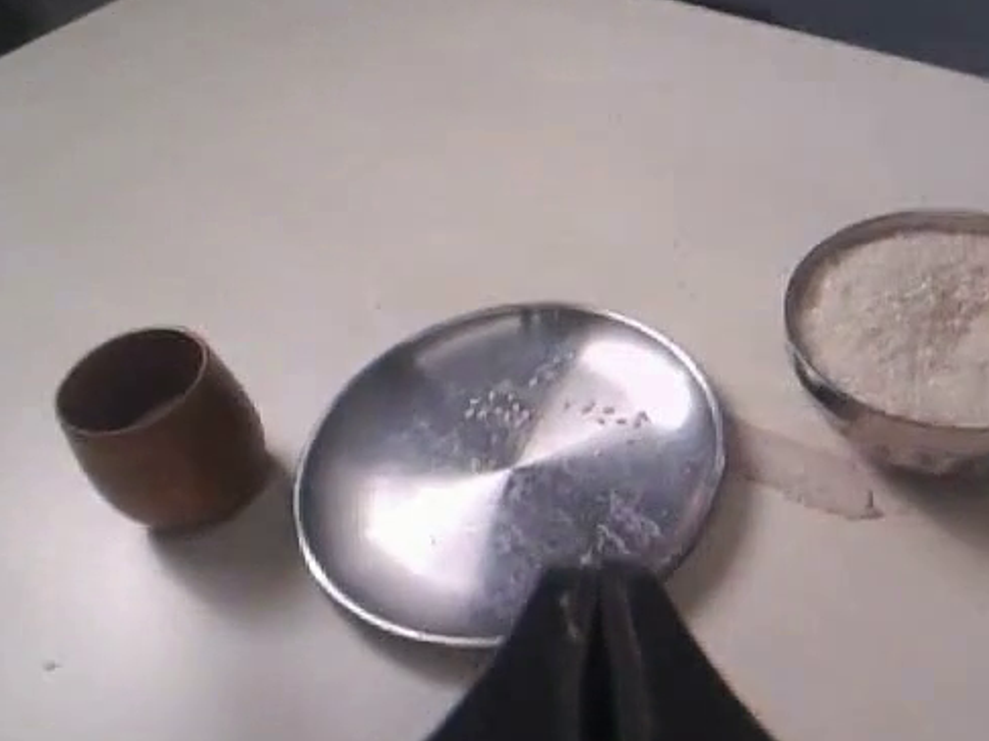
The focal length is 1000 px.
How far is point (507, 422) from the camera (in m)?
0.50
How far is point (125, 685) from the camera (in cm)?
42.2
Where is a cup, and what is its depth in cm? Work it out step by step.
Pixel: (186, 432)
Edge pixels: (109, 340), (217, 520)
Apparent span = √((217 - 109)² + (520 - 340)²) = 210 px
True span ≈ 9.4 cm
Distance = focal length · true span / apparent span = 1000 · 9.4 / 210 = 44.8 cm
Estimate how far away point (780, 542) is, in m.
0.43
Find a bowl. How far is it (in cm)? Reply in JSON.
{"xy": [900, 442], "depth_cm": 39.6}
